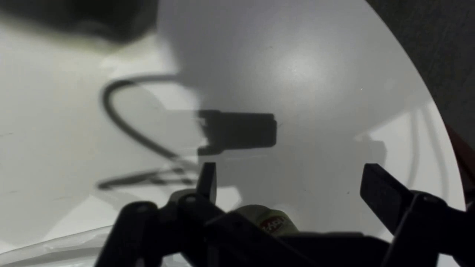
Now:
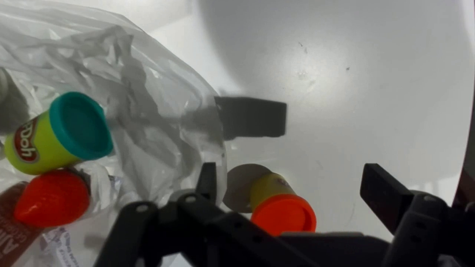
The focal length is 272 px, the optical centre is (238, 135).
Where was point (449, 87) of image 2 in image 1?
[432, 180]
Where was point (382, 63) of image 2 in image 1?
hidden
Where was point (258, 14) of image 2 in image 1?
[261, 183]
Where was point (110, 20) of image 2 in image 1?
hidden
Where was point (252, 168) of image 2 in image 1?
out of view
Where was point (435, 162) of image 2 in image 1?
hidden
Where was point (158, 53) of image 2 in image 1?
hidden
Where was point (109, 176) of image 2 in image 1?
out of view
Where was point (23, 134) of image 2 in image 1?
out of view
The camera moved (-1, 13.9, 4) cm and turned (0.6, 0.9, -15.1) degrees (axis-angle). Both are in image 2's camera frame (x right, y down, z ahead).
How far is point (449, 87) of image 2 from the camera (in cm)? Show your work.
Match in image 1: (432, 180)
Lens distortion: small
With the camera's turn undone = (432, 180) rotated by (-0.6, -0.9, 15.1) degrees = (408, 230)
Disparity in y = 230 - 87 = 143 px
Pixels from centre = 230 - 135 = 95 px
Depth = (focal length * move down - pixels from centre * move ahead) / disparity = (272 * 13.9 - 95 * 4) / 143 = (3780.8 - 380) / 143 = 3400.8 / 143 = 23.8 cm
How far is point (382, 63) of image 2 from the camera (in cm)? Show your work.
Match in image 1: hidden, so can't triangulate
Estimated depth ≈ 22.5 cm
